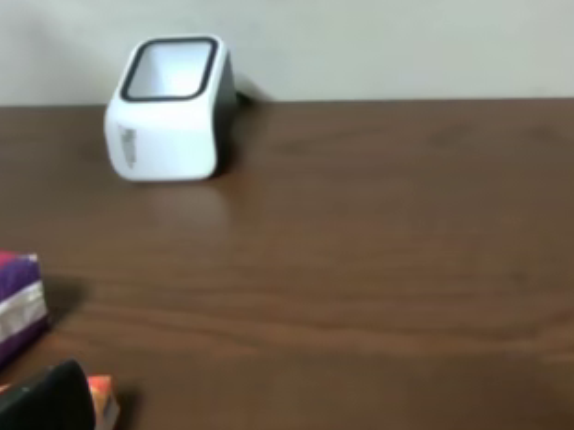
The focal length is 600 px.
At what distance from the camera does the spot at pixel (x=96, y=119) appear? Tell me briefly.

Maybe 636 millimetres.

Tell me how far into the scene the spot at pixel (x=211, y=198) sits, measured from the camera. Answer in a sentence.

The spot at pixel (x=211, y=198) sits about 477 millimetres away.

Estimate how far from the lens the spot at pixel (x=231, y=320) is. Answer in a sentence.

I'd estimate 358 millimetres.

